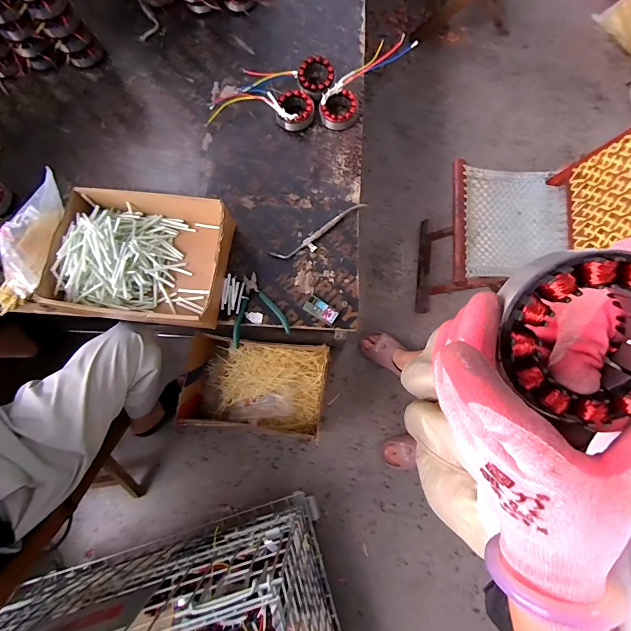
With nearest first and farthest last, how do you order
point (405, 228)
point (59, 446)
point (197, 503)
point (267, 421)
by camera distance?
1. point (59, 446)
2. point (267, 421)
3. point (197, 503)
4. point (405, 228)

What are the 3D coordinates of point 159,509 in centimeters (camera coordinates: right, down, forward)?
(-51.2, 63.6, 117.0)

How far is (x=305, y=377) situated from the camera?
1035 mm

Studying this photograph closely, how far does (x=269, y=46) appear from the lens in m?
0.86

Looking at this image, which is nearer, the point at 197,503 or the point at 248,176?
the point at 248,176

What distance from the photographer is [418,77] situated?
147.2cm

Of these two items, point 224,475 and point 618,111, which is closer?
point 224,475

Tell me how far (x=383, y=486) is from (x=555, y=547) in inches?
43.86

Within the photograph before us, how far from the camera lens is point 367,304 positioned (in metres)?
1.26

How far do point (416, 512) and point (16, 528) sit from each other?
42.18 inches

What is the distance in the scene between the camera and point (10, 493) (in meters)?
0.68

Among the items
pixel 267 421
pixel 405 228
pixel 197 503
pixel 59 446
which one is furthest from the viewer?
pixel 405 228

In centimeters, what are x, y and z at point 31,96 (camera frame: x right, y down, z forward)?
(-70.6, -54.6, 87.7)

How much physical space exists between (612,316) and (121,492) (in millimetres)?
1396

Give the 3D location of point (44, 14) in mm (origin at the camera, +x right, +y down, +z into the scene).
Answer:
(-576, -642, 746)

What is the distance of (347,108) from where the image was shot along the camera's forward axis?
2.620 ft

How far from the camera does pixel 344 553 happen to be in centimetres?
114.6

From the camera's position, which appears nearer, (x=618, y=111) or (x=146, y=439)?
(x=146, y=439)

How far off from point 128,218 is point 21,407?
46.5 cm

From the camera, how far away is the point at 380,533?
113.5cm

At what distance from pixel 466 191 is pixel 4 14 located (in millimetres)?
1128

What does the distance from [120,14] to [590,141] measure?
5.414 feet

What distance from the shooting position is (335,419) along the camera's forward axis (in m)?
1.21
